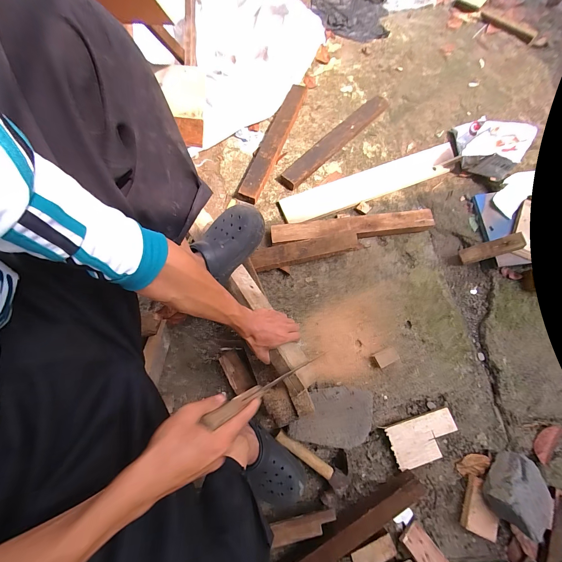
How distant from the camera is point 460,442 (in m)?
0.67

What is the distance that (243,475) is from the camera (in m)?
0.49

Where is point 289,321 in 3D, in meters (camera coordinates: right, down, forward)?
(0.018, 0.090, 0.571)

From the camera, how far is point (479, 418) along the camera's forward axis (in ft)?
2.26

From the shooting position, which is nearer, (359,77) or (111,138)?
(111,138)

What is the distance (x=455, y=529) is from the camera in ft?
2.05

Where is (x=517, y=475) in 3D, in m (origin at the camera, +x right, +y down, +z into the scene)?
(0.531, 0.436, 0.583)

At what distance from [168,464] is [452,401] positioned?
734 millimetres

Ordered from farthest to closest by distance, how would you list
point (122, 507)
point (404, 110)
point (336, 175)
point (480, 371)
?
1. point (404, 110)
2. point (336, 175)
3. point (480, 371)
4. point (122, 507)

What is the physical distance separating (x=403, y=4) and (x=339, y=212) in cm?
118.7

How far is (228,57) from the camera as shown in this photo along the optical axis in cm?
94.5

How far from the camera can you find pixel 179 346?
0.76 m

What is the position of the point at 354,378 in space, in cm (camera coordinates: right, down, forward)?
(20.2, 26.8, 71.6)

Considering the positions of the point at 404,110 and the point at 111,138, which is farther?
the point at 404,110

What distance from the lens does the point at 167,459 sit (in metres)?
0.28

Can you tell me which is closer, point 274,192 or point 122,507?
point 122,507

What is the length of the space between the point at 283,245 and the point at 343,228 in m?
0.19

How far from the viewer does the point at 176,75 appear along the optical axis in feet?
2.80

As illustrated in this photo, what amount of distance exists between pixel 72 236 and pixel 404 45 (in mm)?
1499

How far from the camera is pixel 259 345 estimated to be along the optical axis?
53.4cm

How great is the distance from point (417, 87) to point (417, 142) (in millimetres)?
273

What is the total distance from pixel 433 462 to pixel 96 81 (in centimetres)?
95.0

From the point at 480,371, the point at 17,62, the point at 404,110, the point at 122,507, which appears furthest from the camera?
the point at 404,110
